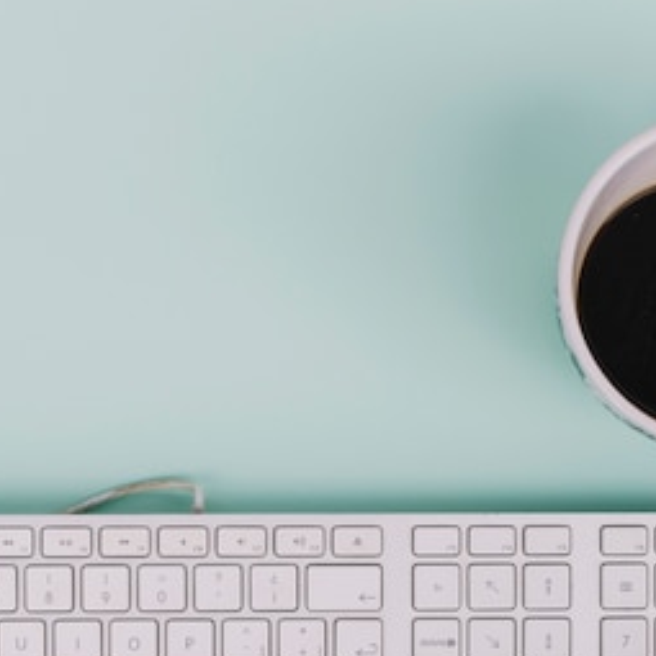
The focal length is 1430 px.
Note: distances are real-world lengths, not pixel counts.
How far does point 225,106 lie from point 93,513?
216 mm

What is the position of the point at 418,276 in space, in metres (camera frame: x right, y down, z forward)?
(0.04, -0.03, 0.73)

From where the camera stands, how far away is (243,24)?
2.34 ft

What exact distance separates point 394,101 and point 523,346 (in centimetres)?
14

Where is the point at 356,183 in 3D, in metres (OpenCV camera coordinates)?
(0.01, -0.07, 0.73)

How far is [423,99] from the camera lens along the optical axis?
729 mm

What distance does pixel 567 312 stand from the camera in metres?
0.61

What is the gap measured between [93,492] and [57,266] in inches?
4.6

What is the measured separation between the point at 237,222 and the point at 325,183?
0.16 feet

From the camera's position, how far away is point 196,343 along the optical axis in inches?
28.2

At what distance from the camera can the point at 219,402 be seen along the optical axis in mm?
719

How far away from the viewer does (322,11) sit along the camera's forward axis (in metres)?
0.72

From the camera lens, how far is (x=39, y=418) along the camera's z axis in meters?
0.71

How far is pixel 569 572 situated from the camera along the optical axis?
0.71m

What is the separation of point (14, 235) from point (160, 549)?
17cm

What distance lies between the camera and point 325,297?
0.72 meters

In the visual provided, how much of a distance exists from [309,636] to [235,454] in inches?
3.8

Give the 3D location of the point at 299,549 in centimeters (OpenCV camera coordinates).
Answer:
(-1, 11, 70)
